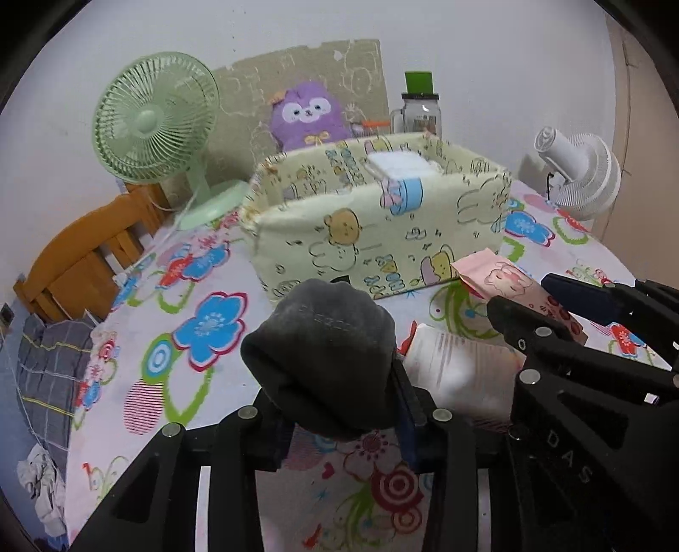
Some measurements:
**Question:** Which is the more faraway one, pixel (314, 265) or pixel (391, 446)?
**Answer:** From the camera's viewpoint, the farther of pixel (314, 265) and pixel (391, 446) is pixel (314, 265).

**Question:** Which is the more faraway one, pixel (349, 294) or pixel (277, 367)?
**Answer:** From the camera's viewpoint, the farther of pixel (349, 294) and pixel (277, 367) is pixel (349, 294).

**Question:** Which is the more faraway one, pixel (472, 346) or pixel (284, 504)?
**Answer:** From the camera's viewpoint, the farther of pixel (472, 346) and pixel (284, 504) is pixel (472, 346).

**Question:** Can you measure pixel (349, 294) to pixel (284, 504)? Give it in centimeters.
**Answer:** Between pixel (349, 294) and pixel (284, 504), the distance is 12.8 cm.

**Question:** Pixel (342, 207) is how far from the camera? Give it in centimeters.
**Answer:** The camera depth at pixel (342, 207) is 14.2 cm.

